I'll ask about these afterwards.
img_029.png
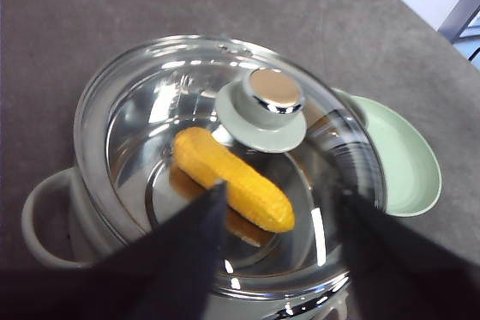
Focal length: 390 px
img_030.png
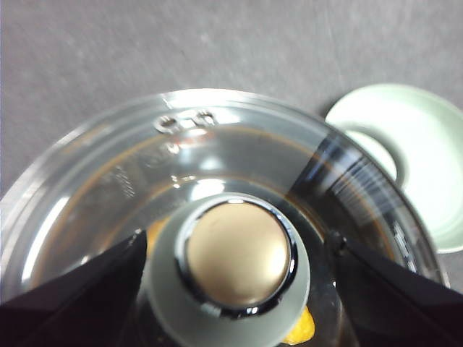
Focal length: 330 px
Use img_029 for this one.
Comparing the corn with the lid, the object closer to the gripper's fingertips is the corn.
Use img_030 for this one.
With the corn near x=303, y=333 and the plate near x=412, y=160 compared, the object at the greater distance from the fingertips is the plate.
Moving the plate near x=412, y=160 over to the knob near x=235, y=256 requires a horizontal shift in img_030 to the left.
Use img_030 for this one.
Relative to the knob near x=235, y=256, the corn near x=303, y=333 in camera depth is farther.
